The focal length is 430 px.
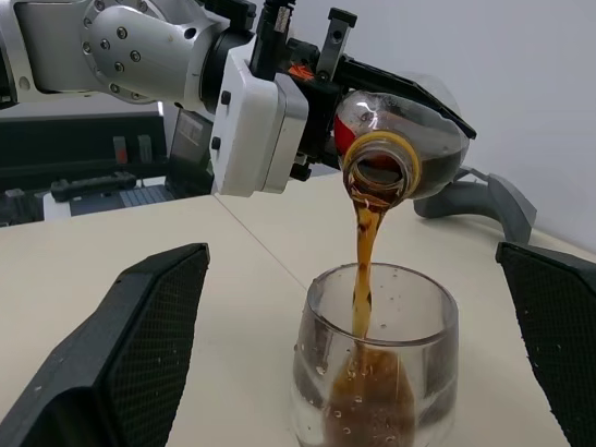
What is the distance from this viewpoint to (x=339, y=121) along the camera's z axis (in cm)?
18.9

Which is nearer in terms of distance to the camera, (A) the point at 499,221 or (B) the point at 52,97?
(B) the point at 52,97

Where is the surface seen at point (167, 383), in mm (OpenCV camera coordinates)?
(-22, 28, 75)

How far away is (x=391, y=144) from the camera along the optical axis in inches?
6.54

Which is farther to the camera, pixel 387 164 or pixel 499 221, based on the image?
pixel 499 221

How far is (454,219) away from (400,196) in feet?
1.569

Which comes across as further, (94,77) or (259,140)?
(94,77)

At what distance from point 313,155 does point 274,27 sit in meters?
0.067

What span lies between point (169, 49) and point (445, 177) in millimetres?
144

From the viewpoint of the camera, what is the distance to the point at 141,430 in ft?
0.215

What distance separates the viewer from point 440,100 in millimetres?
205

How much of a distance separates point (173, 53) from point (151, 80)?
0.019m

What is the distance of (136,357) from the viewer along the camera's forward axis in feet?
0.210

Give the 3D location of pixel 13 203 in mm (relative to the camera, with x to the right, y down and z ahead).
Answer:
(-580, -41, 888)

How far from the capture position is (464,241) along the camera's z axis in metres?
0.559

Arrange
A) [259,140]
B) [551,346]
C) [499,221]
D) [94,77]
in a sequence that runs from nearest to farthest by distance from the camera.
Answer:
[551,346] → [259,140] → [94,77] → [499,221]

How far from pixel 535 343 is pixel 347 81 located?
0.483 ft

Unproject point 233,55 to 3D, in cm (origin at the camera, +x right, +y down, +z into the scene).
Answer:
(-2.5, -6.7, 17.1)

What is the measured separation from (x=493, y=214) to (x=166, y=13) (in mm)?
486

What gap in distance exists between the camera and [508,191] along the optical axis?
0.506 metres

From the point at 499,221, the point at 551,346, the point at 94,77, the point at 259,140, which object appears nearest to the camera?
the point at 551,346

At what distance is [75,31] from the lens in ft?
0.708

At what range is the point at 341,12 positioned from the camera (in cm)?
18.2
